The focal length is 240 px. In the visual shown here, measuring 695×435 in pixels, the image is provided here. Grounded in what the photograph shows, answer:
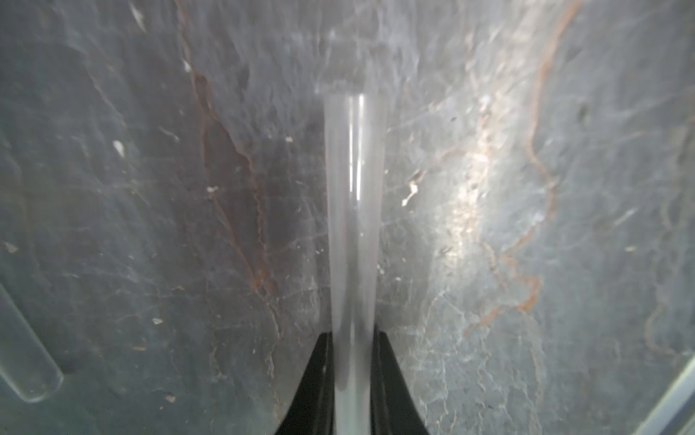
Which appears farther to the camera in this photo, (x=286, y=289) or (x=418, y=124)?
(x=286, y=289)

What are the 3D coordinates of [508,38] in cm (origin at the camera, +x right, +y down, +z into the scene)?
(4.2, -4.4, 6.5)

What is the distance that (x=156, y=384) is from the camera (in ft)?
0.39

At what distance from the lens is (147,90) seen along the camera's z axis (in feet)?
0.25

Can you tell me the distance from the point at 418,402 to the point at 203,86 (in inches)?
5.63

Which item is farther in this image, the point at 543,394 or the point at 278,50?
the point at 543,394

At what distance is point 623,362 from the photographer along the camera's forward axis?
0.306 feet

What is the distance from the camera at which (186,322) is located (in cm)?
10.6

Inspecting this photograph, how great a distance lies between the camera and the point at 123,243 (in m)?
0.10

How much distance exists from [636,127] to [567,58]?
2.9cm

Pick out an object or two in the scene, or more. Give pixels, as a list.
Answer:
- clear test tube (353,210)

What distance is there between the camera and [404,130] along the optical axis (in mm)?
75

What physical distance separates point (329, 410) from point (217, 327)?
2.47 inches

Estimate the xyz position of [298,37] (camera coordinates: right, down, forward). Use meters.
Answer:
(-0.015, -0.046, 0.070)

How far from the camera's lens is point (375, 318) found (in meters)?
0.10

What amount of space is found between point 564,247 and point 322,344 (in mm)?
88

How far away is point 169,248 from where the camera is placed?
9.5 centimetres
